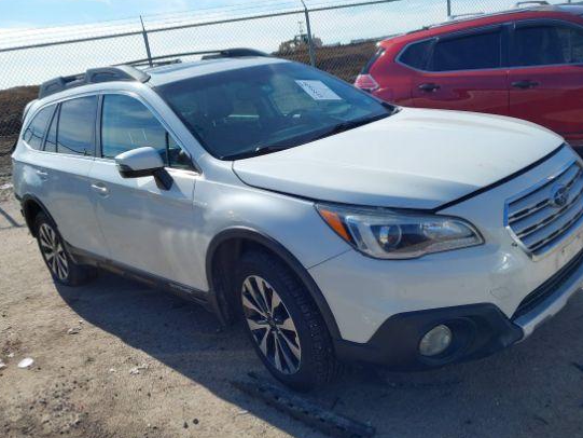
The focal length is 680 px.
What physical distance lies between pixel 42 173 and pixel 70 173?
597 mm

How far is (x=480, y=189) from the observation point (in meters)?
3.07

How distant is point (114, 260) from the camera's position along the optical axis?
4.82 meters

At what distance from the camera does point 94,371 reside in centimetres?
439

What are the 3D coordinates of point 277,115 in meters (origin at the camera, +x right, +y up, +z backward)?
(-0.09, 0.65, -4.32)

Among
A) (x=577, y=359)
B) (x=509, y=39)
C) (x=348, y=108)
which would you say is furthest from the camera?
(x=509, y=39)

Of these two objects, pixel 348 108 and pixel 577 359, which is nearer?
pixel 577 359

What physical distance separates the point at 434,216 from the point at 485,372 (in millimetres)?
1113

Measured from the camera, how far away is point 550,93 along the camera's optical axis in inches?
268

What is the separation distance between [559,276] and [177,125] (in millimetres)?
2291

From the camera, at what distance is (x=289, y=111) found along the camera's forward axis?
4380 mm

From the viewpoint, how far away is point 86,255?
17.1 ft

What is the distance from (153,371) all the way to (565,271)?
2.51 meters

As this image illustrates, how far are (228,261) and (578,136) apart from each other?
4.49 metres

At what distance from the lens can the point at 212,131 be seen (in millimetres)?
4054

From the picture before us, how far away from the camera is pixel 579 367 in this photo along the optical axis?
3490 millimetres

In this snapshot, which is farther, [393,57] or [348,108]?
[393,57]

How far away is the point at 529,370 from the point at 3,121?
19.7 metres

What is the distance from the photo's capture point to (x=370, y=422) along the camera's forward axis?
11.0ft

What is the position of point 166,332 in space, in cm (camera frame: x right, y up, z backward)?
(-88, -80, -479)

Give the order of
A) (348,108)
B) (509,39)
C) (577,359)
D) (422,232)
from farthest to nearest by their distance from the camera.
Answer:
(509,39) > (348,108) > (577,359) > (422,232)

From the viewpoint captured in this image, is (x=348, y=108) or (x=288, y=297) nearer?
(x=288, y=297)

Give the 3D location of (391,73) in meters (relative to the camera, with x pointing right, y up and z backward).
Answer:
(1.16, 1.68, -7.85)
